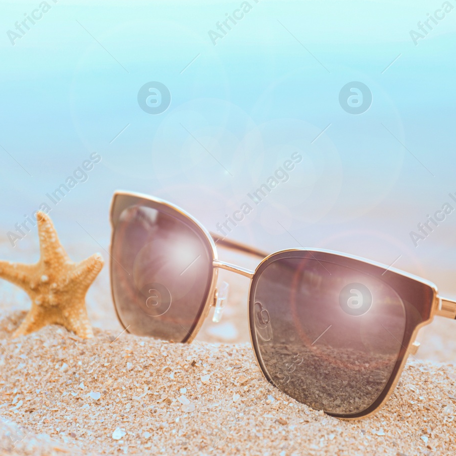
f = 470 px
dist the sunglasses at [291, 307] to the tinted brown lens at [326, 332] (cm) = 1.5
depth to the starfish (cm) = 18.6
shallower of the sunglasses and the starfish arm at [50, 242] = sunglasses
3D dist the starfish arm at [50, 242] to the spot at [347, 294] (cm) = 11.9
